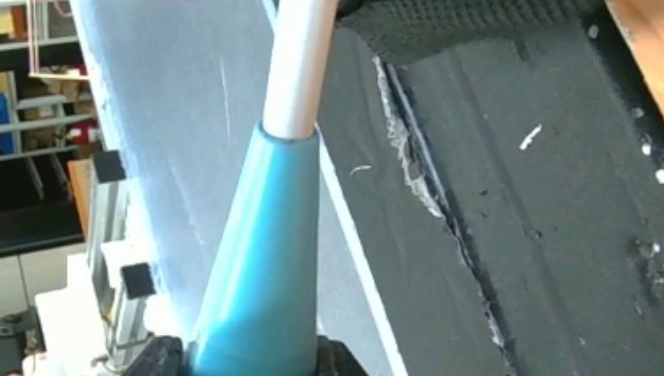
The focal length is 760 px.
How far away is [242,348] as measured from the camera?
0.367ft

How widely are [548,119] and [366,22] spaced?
0.150ft

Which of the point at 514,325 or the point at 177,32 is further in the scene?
the point at 177,32

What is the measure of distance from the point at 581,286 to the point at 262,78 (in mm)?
185

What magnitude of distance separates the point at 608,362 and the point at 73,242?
410.5 cm

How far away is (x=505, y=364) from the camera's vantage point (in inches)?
7.52

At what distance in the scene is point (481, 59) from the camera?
0.188 metres

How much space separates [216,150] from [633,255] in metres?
0.274

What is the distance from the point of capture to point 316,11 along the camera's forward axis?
97 mm

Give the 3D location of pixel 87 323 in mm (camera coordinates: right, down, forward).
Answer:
(-292, 161, 867)

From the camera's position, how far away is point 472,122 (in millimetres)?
194

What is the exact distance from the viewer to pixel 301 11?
0.319ft

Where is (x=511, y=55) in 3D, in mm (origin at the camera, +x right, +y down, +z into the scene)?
(39, -29, 178)

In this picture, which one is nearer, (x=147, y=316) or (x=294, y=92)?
(x=294, y=92)

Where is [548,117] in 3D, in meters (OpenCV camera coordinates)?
(0.046, -0.015, 0.170)

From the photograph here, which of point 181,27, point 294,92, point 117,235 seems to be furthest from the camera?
point 117,235

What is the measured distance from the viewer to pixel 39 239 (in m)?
3.925

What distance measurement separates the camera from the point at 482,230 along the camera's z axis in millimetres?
196

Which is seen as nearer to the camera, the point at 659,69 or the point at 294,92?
the point at 294,92

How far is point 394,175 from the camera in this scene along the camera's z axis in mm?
227

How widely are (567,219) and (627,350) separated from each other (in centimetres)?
3.0

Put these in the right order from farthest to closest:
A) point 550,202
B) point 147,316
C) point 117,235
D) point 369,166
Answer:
1. point 117,235
2. point 147,316
3. point 369,166
4. point 550,202
